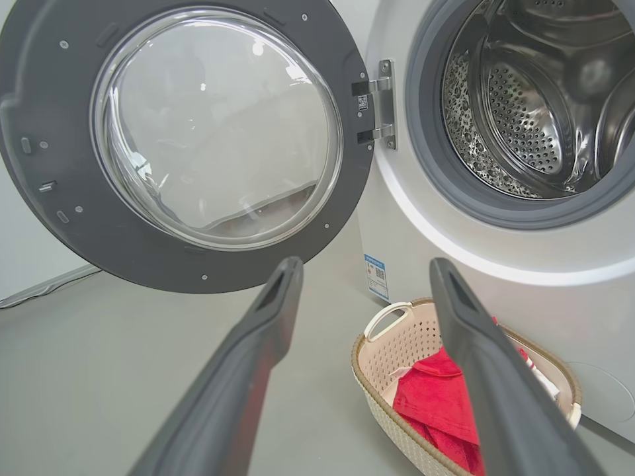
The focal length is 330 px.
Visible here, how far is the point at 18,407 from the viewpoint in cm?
72.6

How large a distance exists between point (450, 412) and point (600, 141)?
610 mm

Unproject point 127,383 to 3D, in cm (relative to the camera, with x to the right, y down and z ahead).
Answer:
(-40.9, 31.5, 73.4)

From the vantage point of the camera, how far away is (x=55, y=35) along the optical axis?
321mm

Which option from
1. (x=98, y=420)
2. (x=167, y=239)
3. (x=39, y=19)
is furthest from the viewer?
(x=98, y=420)

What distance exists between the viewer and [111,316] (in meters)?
0.956

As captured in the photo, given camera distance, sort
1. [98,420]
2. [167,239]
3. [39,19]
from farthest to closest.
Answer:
[98,420], [167,239], [39,19]

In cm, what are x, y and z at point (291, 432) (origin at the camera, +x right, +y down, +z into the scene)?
(-4.6, 33.6, 56.6)

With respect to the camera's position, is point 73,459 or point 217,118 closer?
point 217,118

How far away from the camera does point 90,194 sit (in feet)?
1.267

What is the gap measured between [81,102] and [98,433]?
0.610 meters

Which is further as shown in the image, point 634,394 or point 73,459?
point 73,459

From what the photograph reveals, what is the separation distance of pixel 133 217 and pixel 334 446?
45.8cm

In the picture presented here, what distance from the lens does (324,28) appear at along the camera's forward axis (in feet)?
1.356

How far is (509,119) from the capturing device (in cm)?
71.3

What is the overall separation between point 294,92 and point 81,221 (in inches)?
11.51

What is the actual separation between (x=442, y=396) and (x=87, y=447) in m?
0.641

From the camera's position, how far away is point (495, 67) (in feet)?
2.229

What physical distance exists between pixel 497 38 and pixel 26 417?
4.163ft

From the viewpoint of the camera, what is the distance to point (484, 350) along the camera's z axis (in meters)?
0.067

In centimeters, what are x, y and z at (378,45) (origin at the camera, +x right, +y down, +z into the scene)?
(8.7, -28.2, 46.3)

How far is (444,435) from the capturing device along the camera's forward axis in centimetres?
41.8
